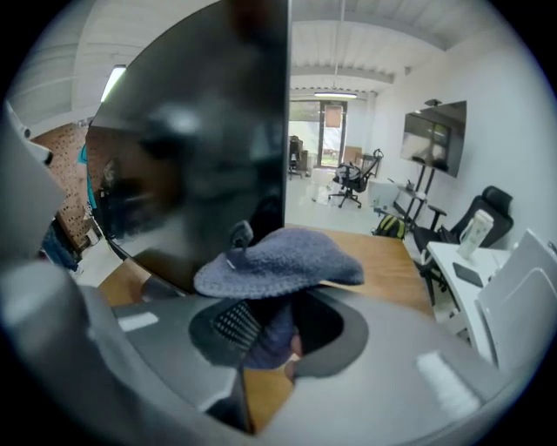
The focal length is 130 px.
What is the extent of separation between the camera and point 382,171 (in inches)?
103.71

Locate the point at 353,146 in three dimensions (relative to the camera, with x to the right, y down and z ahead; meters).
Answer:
(2.413, -2.364, 3.685)

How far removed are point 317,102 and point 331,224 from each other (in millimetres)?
4506

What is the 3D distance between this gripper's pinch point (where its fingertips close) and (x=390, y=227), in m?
1.59

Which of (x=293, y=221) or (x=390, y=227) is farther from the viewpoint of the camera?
(x=293, y=221)

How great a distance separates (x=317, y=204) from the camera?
7.258ft

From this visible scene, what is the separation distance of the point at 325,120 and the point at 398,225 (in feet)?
14.43

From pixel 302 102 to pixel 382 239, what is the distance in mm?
5314

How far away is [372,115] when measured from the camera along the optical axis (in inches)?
112.13

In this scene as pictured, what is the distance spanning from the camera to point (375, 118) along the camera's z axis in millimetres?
2739

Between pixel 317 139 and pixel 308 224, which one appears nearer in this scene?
pixel 308 224

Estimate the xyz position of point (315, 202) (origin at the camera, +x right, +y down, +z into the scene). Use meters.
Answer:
(0.619, -0.284, 2.267)

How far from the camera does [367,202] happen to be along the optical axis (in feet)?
7.39

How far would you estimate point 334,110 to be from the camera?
351.0 centimetres

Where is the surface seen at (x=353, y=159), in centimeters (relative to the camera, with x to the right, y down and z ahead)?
(243.2, -194.9, 382.0)

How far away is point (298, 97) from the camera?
3575 millimetres

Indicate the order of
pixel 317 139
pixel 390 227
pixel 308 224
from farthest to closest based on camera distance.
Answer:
pixel 317 139 → pixel 308 224 → pixel 390 227

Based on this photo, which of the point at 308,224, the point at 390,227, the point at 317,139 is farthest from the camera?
the point at 317,139

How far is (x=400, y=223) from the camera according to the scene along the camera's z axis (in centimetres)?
109.1

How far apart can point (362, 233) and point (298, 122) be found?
4515 millimetres

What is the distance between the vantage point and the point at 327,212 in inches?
77.53

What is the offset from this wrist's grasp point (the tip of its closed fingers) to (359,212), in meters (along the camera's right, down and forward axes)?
(1.283, -0.143, 1.818)

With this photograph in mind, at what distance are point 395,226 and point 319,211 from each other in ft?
3.56

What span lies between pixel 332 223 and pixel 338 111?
14.032ft

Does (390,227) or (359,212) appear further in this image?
(359,212)
